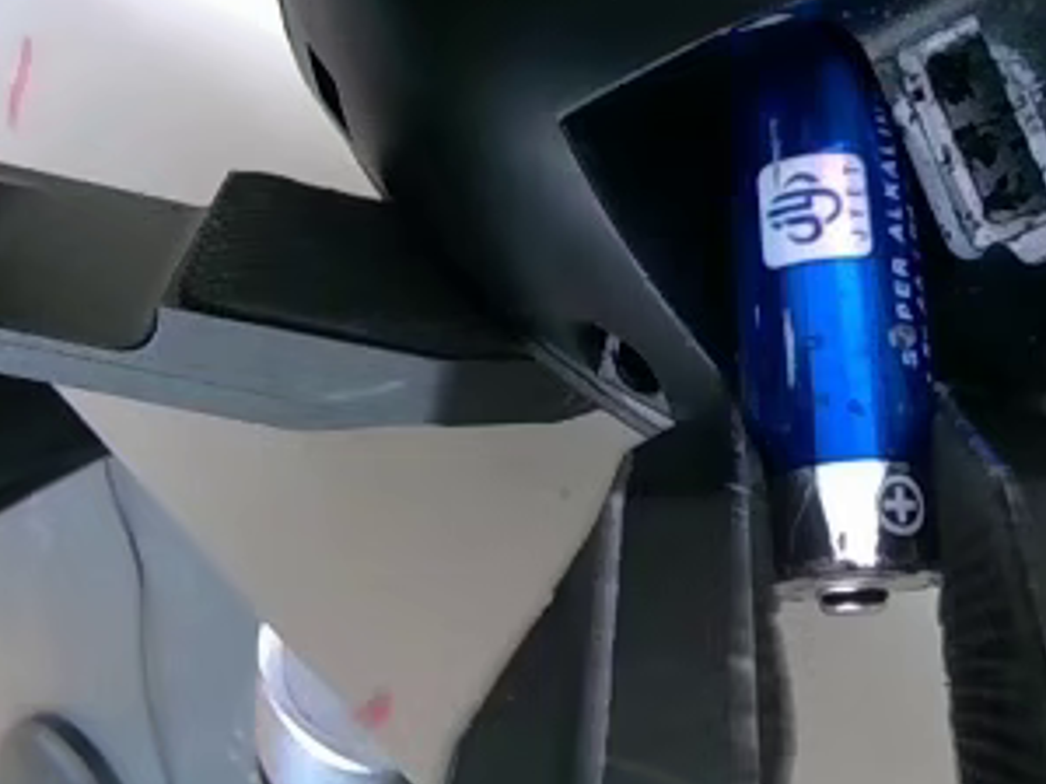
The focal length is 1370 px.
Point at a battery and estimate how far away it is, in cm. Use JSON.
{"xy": [827, 348], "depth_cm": 9.6}
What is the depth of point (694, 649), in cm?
7.0
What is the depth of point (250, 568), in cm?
20.4
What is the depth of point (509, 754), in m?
0.067
